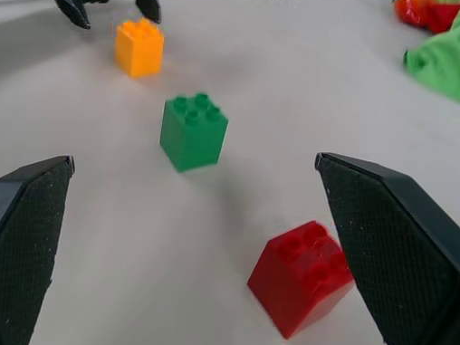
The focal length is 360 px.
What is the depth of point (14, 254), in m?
0.066
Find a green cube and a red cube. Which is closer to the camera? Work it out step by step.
Green cube: at (195, 124), depth ≈ 21.7 cm
Red cube: at (301, 276), depth ≈ 14.7 cm
Comparison: 14.7 < 21.7
Closer to the camera: red cube
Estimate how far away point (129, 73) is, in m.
0.317
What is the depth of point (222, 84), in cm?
33.2
